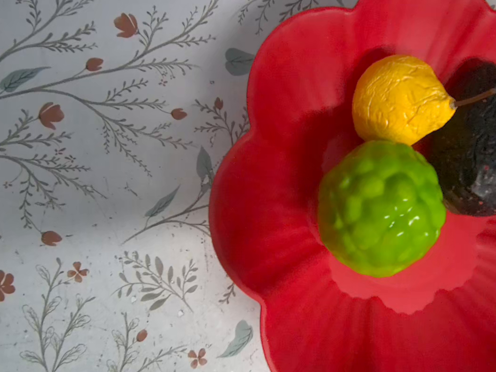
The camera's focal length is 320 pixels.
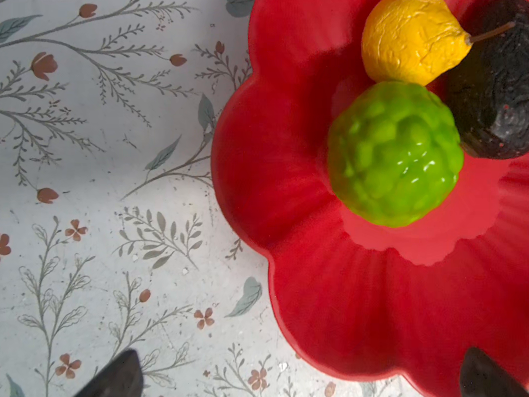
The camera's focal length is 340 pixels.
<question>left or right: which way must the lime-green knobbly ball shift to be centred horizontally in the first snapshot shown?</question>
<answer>left</answer>
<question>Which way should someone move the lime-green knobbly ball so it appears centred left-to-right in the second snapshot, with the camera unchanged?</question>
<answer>left</answer>
